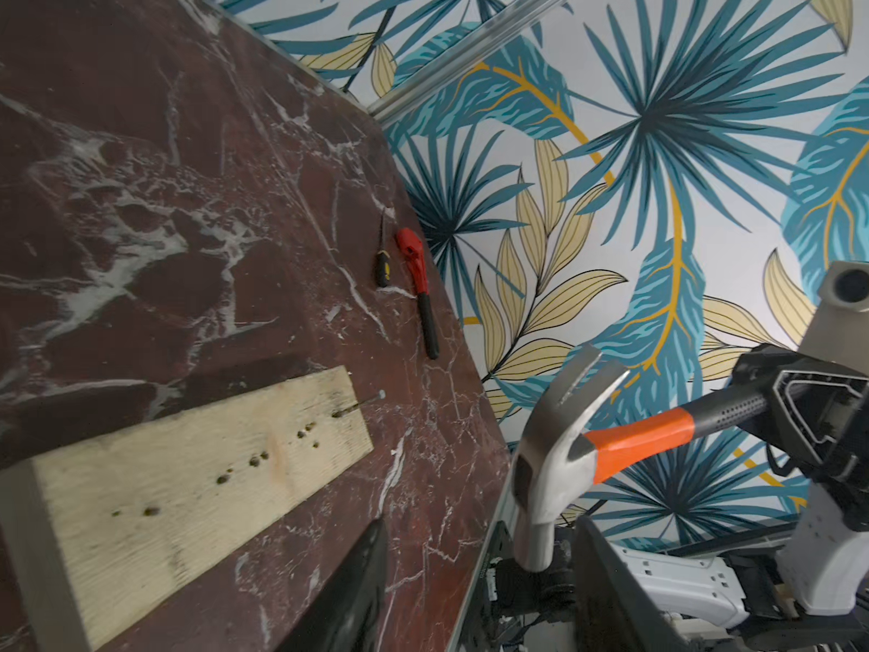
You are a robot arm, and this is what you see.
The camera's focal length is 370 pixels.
Forward distance along the tool axis, fingertips to the wooden block located at (x=127, y=510) (cm)?

5.4 centimetres from the fingertips.

Please say if the wooden block located at (x=127, y=510) is on the left or right of the tool.

Going by the photo, left.

